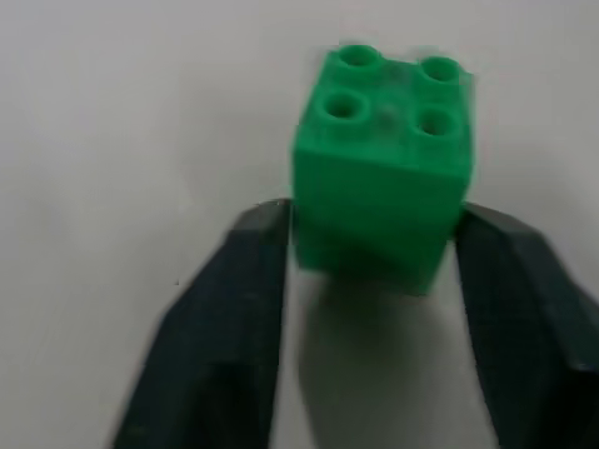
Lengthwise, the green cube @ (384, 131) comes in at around 46 millimeters.
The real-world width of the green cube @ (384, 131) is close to 31 millimeters.
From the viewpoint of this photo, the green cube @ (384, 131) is 91 millimeters away.
